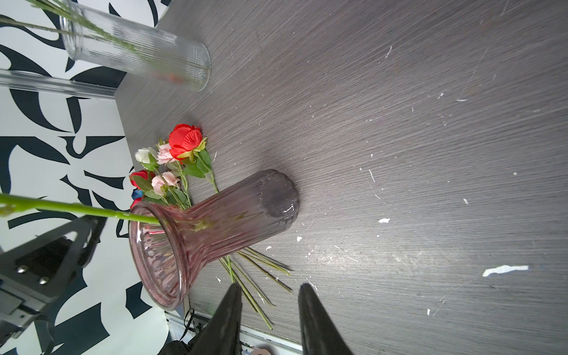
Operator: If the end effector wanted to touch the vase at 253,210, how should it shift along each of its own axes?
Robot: Left by 2.0 cm; down by 5.7 cm; forward by 14.5 cm.
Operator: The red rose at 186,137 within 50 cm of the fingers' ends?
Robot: Yes.
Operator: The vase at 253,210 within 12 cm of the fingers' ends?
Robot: No.
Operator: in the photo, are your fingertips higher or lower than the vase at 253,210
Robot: Lower.
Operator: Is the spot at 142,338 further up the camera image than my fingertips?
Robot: No.
